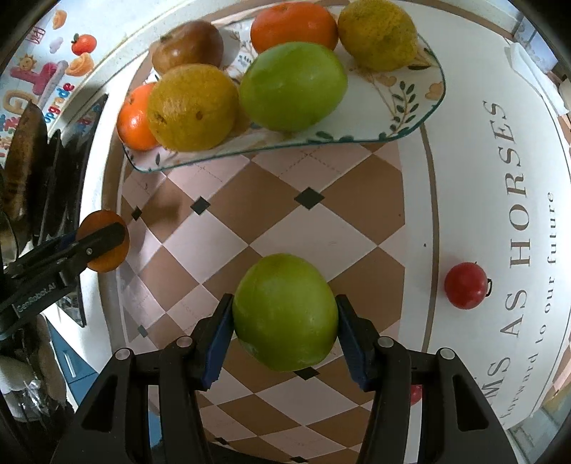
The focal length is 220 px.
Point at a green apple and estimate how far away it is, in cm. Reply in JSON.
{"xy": [284, 308], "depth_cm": 8.5}
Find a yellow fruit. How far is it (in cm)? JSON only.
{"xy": [193, 105], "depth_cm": 9.5}
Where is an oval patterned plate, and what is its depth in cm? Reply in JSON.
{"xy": [381, 107], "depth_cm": 11.5}
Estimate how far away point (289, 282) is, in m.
0.090
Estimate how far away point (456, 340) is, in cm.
10.9
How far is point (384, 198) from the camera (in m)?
0.126
